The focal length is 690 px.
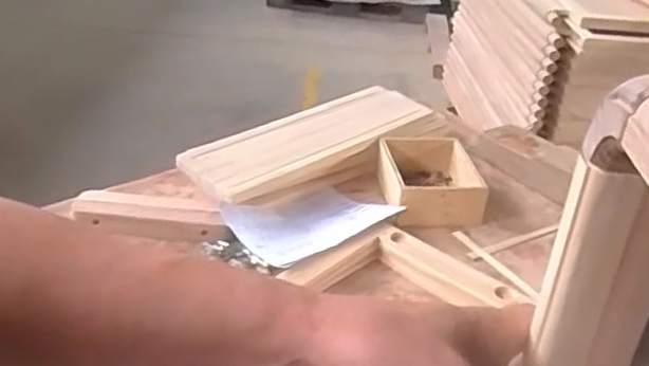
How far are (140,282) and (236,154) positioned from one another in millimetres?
1032

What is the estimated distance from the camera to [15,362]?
0.34 metres

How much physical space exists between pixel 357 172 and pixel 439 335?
116.0 cm

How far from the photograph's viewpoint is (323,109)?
5.055 feet

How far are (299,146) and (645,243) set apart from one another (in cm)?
110.2

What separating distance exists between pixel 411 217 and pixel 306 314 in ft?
3.27

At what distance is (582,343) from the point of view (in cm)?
33.5

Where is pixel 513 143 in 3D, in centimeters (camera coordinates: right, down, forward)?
(42.0, -8.8, 153.7)

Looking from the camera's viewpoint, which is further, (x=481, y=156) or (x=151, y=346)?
(x=481, y=156)

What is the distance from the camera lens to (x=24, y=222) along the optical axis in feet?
1.09

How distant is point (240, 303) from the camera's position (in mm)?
312

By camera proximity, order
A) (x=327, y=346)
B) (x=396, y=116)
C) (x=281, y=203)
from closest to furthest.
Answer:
(x=327, y=346) → (x=281, y=203) → (x=396, y=116)

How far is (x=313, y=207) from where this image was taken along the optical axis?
135.2 cm

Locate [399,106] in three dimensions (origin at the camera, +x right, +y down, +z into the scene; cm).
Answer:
(16.9, -17.4, 156.6)

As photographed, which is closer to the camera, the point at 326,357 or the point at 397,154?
the point at 326,357

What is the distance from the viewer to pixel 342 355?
302 mm

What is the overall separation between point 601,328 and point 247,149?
107.1 cm

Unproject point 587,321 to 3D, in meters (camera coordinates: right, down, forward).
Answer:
(0.125, 0.066, 0.329)

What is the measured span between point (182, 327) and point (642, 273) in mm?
209

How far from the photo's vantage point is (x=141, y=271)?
323mm

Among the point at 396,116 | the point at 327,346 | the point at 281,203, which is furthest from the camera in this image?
the point at 396,116

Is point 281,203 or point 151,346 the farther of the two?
point 281,203

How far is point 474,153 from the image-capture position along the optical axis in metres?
1.58
